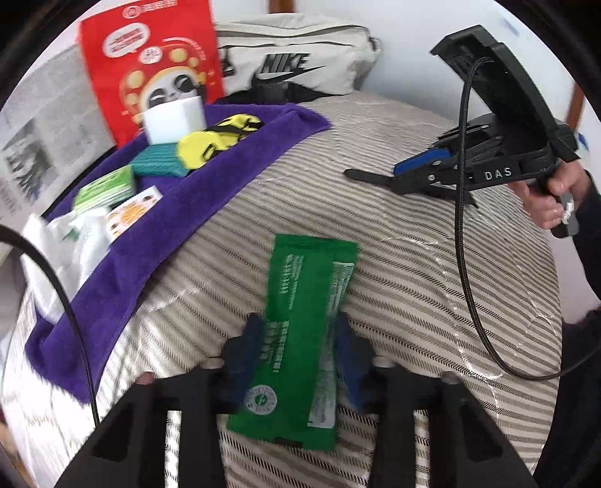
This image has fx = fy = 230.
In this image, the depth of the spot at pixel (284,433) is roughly 3.5 inches.
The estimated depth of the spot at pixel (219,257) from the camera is 6.2 inches.
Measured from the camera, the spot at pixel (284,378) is 4.1 inches away.
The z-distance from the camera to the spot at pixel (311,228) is 6.7 inches.
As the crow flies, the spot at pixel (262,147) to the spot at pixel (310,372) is 7.7 inches.
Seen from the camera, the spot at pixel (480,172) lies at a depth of 4.3 inches.
